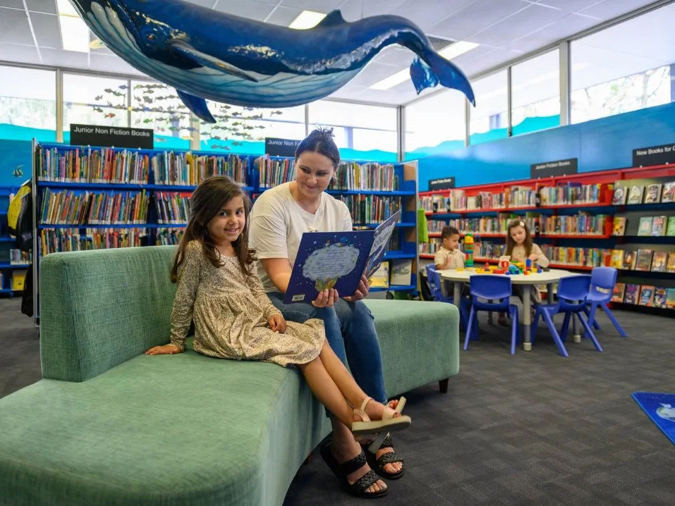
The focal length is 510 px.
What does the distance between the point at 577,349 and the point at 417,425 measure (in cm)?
211

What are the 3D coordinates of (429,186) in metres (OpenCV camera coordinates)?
(1.73, -1.26, 9.53)

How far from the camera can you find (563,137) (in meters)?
6.92

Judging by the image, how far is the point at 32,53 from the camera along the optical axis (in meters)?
7.35

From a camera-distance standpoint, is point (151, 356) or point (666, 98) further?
point (666, 98)

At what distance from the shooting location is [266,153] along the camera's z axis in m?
5.23

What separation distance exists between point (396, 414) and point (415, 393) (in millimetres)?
1263

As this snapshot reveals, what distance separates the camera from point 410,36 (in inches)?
106

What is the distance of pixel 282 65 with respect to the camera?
7.45 feet

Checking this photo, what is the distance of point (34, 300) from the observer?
4465mm

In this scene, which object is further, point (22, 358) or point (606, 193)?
point (606, 193)

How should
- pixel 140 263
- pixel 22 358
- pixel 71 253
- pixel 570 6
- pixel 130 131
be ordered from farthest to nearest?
pixel 570 6 > pixel 130 131 > pixel 22 358 > pixel 140 263 > pixel 71 253

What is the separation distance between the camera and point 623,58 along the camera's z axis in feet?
23.5

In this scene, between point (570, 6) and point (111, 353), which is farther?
point (570, 6)

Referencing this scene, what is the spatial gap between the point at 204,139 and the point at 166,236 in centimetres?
412

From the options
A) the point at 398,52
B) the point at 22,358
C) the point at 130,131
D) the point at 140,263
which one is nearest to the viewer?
the point at 140,263

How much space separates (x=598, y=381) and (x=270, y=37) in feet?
8.70

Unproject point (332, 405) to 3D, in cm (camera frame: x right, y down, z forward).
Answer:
(-2, 49, 163)

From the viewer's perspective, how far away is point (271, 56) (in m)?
2.24

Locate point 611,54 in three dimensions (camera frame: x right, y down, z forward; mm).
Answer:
(3858, -2799, 7096)

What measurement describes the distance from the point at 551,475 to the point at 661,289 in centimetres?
466

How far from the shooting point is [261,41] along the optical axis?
7.33 ft

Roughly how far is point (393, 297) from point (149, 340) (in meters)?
4.43
